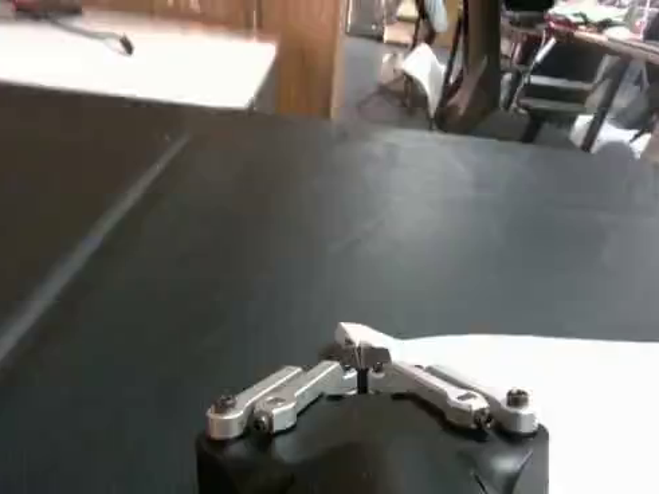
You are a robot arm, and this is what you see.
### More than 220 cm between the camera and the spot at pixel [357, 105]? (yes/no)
yes

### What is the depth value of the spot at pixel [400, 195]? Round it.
about 40 cm

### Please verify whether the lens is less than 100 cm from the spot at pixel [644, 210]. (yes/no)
yes

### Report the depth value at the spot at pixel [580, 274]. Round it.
about 33 cm

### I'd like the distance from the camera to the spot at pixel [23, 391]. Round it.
about 21 cm

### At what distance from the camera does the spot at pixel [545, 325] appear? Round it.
about 28 cm

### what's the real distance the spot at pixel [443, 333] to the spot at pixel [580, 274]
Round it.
about 14 cm

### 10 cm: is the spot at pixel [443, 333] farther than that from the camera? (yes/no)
yes

